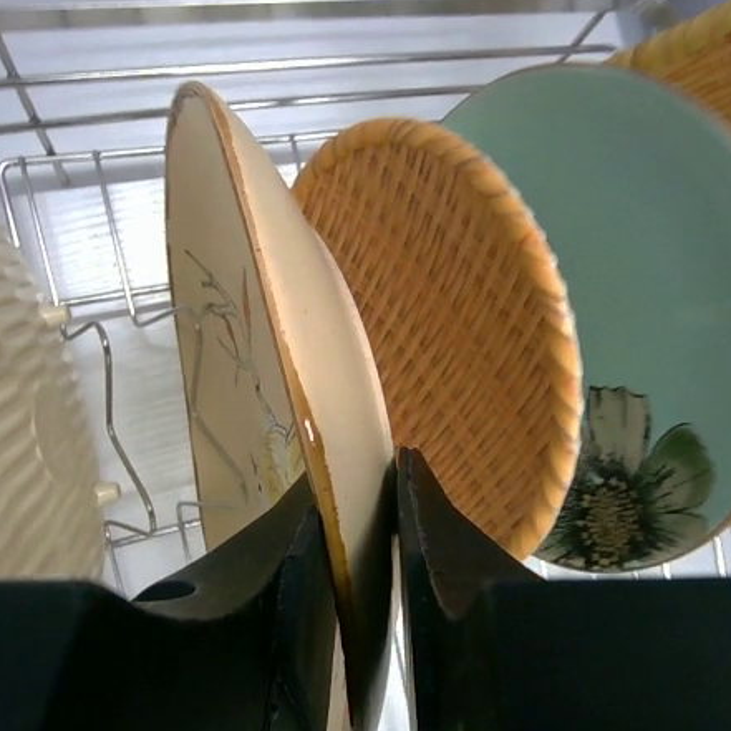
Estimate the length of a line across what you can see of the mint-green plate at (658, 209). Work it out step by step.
True span ≈ 16.5 cm
Edges: (594, 66), (697, 544)
Apparent span = √((697 − 594)² + (544 − 66)²) = 489 px
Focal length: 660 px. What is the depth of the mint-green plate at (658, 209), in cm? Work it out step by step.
Distance from the camera = focal length × true span ÷ apparent span = 660 × 16.5 ÷ 489 = 22.3 cm
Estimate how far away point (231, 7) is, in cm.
23.1
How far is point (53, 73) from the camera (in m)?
0.305
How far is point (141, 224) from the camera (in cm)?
31.8
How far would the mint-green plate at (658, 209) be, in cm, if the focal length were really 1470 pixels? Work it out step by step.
Distance from the camera = focal length × true span ÷ apparent span = 1470 × 16.5 ÷ 489 = 49.6 cm
